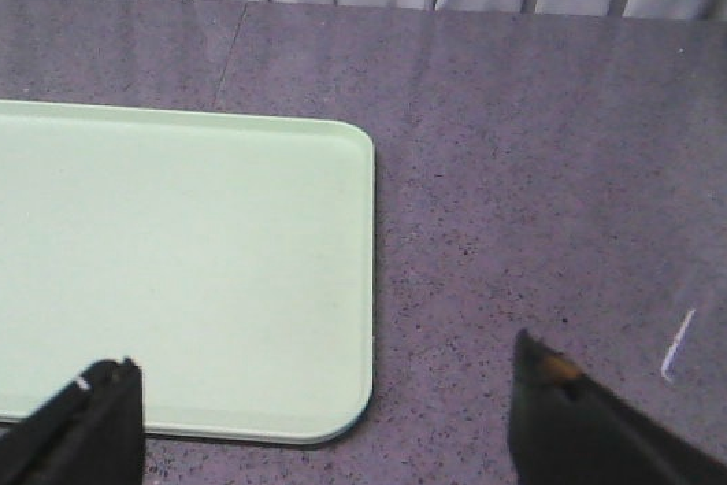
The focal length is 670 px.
For the fingertips to be even with the light-green tray at 56,237, the arm must advance 0.286 metres.
Aligning the TCP with the light-green tray at 56,237 requires a shift to the left.
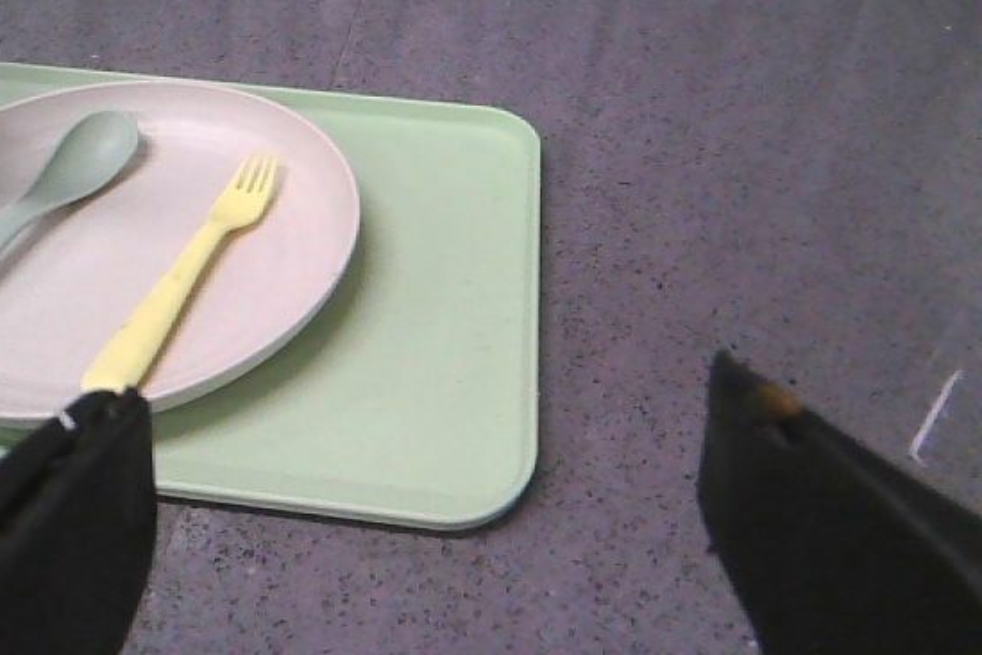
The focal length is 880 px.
For the fingertips to be even with the spoon at 97,145, the arm must advance 0.342 metres.
Aligning the TCP with the cream-white plate at 6,367 requires a shift to the left.
